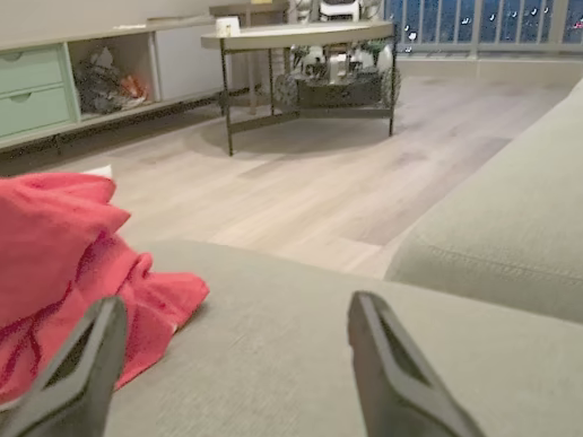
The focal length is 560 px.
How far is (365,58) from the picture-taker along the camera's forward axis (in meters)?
2.85

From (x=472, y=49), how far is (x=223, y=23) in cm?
188.3

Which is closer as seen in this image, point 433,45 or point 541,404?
point 541,404

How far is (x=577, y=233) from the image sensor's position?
22.64 inches

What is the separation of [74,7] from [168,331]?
2380mm

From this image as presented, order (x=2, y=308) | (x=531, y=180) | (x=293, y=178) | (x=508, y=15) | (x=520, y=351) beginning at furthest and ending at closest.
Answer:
(x=508, y=15)
(x=293, y=178)
(x=531, y=180)
(x=520, y=351)
(x=2, y=308)

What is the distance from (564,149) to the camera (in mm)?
821

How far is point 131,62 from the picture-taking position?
245.9 cm

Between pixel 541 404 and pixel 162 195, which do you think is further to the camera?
pixel 162 195

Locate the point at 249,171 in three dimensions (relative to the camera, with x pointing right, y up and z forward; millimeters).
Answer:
(-146, 163, 1936)

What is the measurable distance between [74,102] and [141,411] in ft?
6.69

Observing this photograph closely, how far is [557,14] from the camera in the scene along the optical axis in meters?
3.09

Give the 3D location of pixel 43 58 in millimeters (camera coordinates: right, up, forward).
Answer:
(-925, 602, 2007)

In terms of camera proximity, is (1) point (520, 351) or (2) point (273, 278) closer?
(1) point (520, 351)

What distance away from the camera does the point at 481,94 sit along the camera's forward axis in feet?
9.60

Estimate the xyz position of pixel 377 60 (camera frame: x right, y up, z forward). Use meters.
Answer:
(0.423, 0.779, 2.823)

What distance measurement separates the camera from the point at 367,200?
1624 mm

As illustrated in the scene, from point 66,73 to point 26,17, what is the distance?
37.3 centimetres

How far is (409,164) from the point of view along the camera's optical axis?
6.259ft

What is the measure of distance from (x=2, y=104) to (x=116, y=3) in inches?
33.59

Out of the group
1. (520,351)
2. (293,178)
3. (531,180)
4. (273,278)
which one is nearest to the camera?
(520,351)

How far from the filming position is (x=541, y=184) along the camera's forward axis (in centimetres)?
69.8

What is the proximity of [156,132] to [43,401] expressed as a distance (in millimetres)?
2578
